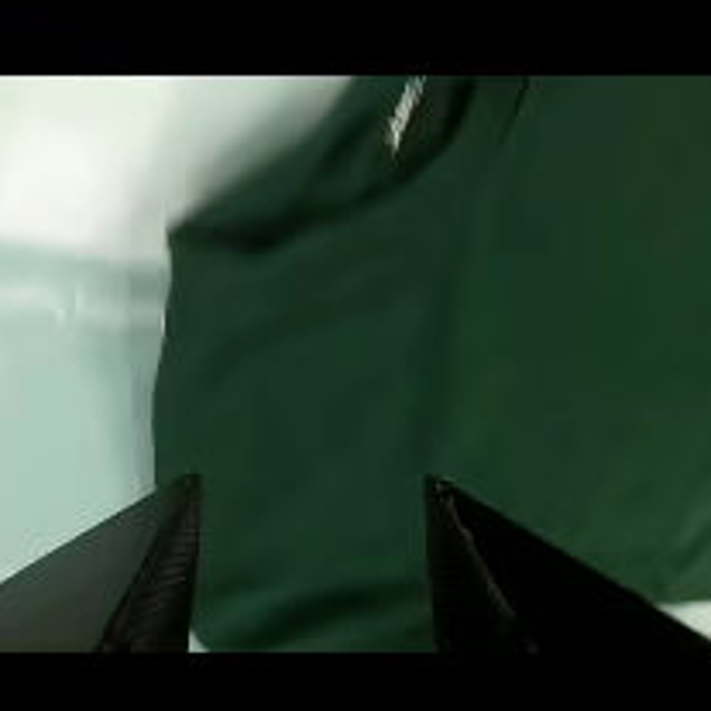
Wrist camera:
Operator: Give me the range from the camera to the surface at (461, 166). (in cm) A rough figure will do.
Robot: 30 cm
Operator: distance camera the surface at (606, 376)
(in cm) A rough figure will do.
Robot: 38 cm
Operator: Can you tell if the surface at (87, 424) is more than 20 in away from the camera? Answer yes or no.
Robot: No
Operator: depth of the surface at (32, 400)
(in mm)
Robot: 262 mm
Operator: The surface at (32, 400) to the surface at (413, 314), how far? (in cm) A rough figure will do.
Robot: 14 cm
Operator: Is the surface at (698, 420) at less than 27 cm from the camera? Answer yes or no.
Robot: No
